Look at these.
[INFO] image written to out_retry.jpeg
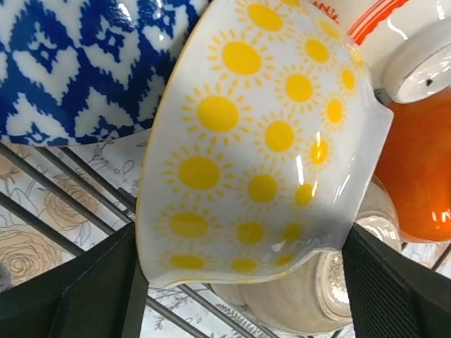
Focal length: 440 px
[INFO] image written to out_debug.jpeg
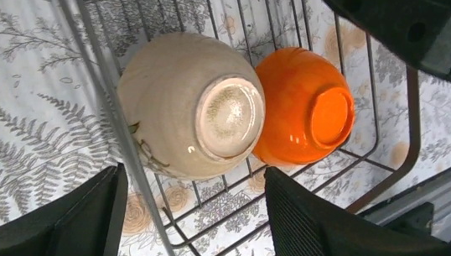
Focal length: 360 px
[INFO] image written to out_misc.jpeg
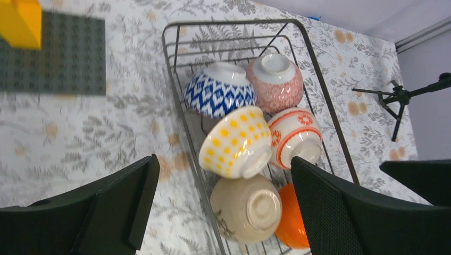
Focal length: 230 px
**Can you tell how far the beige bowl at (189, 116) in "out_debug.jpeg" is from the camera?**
9.0 inches

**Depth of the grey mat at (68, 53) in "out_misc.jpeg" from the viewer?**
13.1 inches

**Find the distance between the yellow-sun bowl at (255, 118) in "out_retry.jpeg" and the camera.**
4.4 inches

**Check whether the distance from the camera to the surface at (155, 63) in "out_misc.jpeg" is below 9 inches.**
no

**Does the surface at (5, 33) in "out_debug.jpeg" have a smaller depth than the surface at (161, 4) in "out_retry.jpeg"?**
no

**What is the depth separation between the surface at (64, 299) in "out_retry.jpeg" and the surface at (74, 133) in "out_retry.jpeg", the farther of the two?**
1.7 inches

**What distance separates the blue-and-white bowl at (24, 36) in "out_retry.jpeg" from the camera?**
4.1 inches

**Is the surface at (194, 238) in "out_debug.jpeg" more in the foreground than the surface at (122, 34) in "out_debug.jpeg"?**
no

